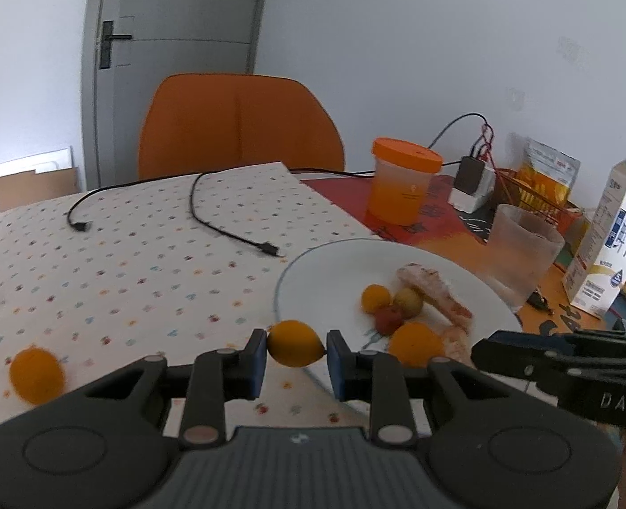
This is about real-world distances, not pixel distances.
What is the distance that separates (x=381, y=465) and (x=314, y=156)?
732 millimetres

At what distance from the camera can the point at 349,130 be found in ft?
3.614

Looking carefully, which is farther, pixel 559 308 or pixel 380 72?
pixel 380 72

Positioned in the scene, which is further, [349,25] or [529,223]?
[349,25]

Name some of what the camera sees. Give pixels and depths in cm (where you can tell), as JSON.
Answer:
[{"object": "small yellow-orange fruit", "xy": [296, 344], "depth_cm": 13.8}, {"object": "orange-lidded jar", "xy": [405, 180], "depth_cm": 41.6}, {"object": "frosted glass", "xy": [525, 260]}, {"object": "white plate", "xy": [329, 269], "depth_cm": 27.8}, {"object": "milk carton", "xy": [614, 238]}, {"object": "small orange fruit", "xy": [376, 298], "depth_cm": 26.3}]

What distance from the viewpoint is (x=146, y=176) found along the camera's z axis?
0.528 metres

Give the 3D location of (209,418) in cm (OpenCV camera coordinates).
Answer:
(-2.3, 3.6, 6.4)

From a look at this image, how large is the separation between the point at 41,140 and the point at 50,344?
4.831 ft

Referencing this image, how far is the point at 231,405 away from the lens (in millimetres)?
183

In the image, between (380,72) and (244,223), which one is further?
(380,72)

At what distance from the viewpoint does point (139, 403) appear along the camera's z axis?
0.064m

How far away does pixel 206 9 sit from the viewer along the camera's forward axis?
1190 mm

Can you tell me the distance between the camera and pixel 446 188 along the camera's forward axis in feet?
2.192

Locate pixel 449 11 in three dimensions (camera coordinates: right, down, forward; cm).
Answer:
(37.4, -65.4, 66.0)

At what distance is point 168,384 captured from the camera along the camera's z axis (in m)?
0.085

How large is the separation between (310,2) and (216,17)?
0.499 meters

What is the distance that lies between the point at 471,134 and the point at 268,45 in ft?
3.669

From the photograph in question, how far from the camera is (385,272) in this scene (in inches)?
11.88
